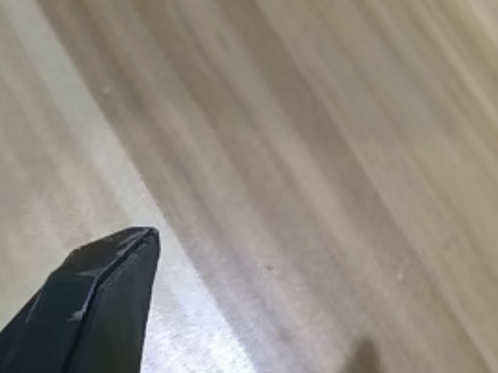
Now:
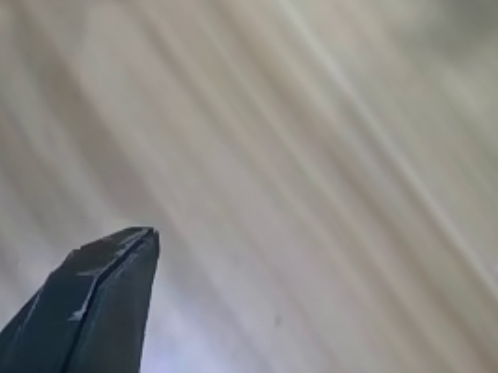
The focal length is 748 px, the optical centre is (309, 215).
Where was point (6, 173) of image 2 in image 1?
[181, 75]
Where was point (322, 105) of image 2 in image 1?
[490, 29]
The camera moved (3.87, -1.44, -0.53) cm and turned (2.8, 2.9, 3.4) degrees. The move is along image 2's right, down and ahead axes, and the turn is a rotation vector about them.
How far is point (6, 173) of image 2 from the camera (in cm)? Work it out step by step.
Match in image 1: (181, 75)
Lens distortion: small
Corrected for the turn = (181, 75) rotated by (-2.8, -2.9, -3.4) degrees = (136, 120)
Disparity in x = 136 - 6 = 130 px
Pixels from centre = 136 - 309 = -173 px
Depth = (focal length · move right - pixels from centre · move ahead) / disparity = (748 · 3.87 - (-173) · (-0.53)) / 130 = (2894.76 - 91.69) / 130 = 2803.07 / 130 = 21.6 cm
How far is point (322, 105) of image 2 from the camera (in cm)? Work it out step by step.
Match in image 1: (490, 29)
Lens distortion: small
Corrected for the turn = (490, 29) rotated by (-2.8, -2.9, -3.4) degrees = (439, 60)
Disparity in x = 439 - 322 = 117 px
Pixels from centre = 439 - 309 = 130 px
Depth = (focal length · move right - pixels from centre · move ahead) / disparity = (748 · 3.87 - 130 · (-0.53)) / 117 = (2894.76 - (-68.9)) / 117 = 2963.66 / 117 = 25.3 cm
